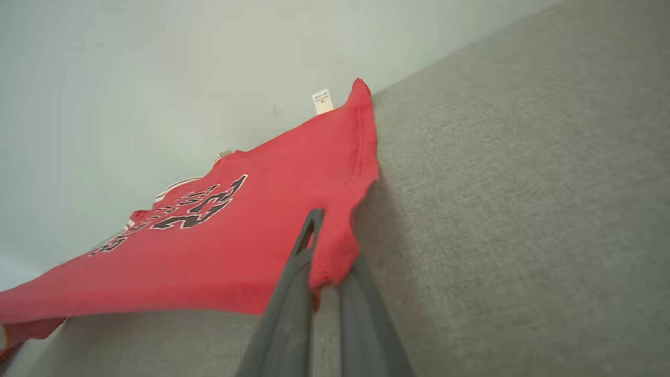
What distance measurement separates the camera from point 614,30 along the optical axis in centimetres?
19.5

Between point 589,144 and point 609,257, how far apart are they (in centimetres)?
7.1

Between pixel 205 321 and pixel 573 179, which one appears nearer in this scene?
pixel 573 179

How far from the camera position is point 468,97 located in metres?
0.225

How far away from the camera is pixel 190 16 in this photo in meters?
0.387

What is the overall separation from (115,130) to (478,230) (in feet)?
2.156

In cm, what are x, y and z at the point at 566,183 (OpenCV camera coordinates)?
(11.6, -1.3, 12.6)

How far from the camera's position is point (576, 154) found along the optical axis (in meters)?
0.134

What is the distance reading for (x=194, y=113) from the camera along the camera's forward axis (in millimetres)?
483

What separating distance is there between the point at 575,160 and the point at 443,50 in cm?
37.0

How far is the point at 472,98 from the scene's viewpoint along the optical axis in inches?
8.72

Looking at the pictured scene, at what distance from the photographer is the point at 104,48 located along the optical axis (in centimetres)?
41.1

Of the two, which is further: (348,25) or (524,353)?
(348,25)

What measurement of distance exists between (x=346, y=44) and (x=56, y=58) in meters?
0.507

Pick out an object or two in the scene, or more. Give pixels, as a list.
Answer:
- red garment [236,246]

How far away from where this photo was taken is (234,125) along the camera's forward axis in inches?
19.59

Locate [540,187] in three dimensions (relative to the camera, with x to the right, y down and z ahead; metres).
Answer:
(0.106, -0.011, 0.131)
